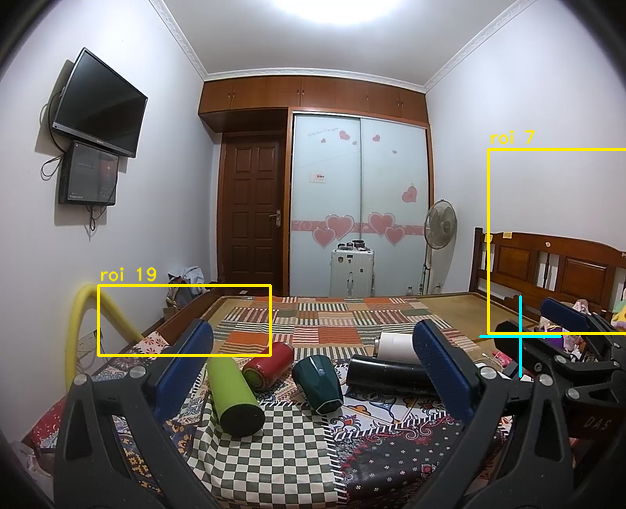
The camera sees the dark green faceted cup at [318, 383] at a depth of 32.3cm.
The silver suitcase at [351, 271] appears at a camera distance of 201.6cm.
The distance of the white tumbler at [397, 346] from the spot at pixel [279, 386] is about 23.0cm.
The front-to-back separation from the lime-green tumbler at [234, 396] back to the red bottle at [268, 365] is 11.1cm.
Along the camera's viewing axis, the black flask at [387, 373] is 34.6cm out.
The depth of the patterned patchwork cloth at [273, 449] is 23.3cm.
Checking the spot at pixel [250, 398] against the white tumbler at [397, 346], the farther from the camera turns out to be the white tumbler at [397, 346].
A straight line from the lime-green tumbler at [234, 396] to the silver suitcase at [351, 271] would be 179.8cm long.
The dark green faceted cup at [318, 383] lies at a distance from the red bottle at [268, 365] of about 10.2cm.
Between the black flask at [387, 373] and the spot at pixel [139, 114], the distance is 171.4cm.
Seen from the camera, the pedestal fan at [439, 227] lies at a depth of 187.0cm.
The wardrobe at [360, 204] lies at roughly 235.4cm from the camera.
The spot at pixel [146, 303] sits 140.6cm from the camera.
